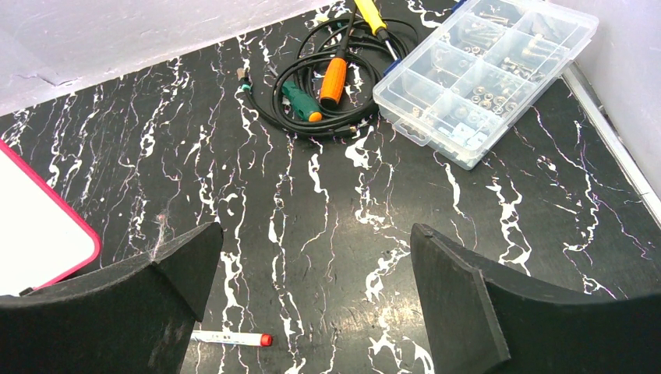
hand right of the white marker @ (x=212, y=336)? Return a boolean.
Answer:
True
Would moving the gripper ahead by 0.049m leave its fingertips short of the whiteboard @ (x=49, y=241)? Return a boolean.
Answer:
True
Down or up in the picture: which way must the whiteboard @ (x=49, y=241) go to end up at the white marker @ (x=212, y=336)?
Answer:
Down
is the whiteboard @ (x=49, y=241) left or right of the white marker @ (x=212, y=336) in this picture?
Answer:
Left
